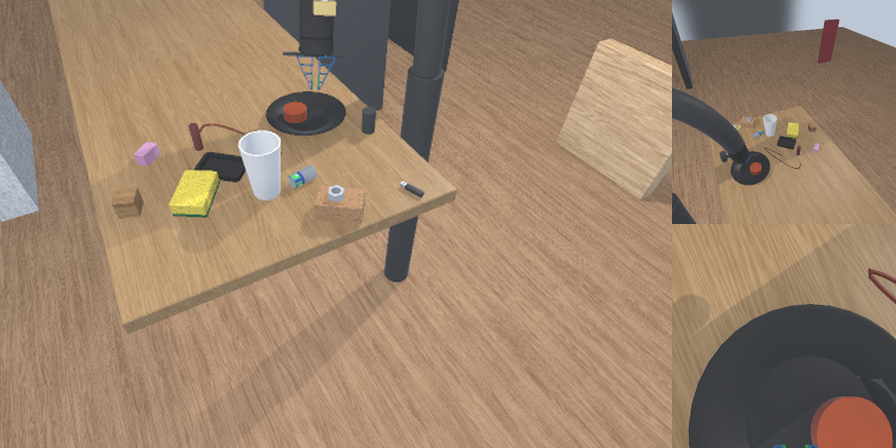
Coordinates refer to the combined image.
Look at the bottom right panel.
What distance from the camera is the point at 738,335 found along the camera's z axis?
21.3 cm

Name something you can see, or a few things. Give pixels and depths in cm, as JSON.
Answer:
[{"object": "cap", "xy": [852, 430], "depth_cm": 20.0}, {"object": "plate", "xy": [793, 383], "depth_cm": 22.5}]

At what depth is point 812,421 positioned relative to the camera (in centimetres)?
21.9

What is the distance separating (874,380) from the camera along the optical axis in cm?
22.8

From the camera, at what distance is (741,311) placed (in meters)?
0.236

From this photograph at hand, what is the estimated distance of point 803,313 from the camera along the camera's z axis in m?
0.223

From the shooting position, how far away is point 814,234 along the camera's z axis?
0.258 metres
